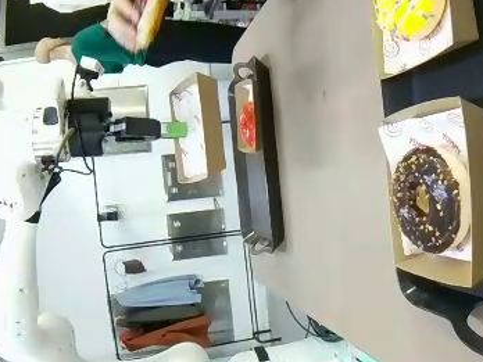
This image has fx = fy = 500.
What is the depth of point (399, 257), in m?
0.470
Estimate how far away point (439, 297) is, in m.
0.438
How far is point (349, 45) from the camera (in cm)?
57.4
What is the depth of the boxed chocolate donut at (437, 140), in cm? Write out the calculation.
True size ≈ 14.7 cm
Opposite edges: (432, 102), (445, 283)
Apparent size = √((445 - 432)² + (283 - 102)²) = 181 px
Distance from the camera = focal length × true size / apparent size = 500 × 14.7 / 181 = 40.6 cm
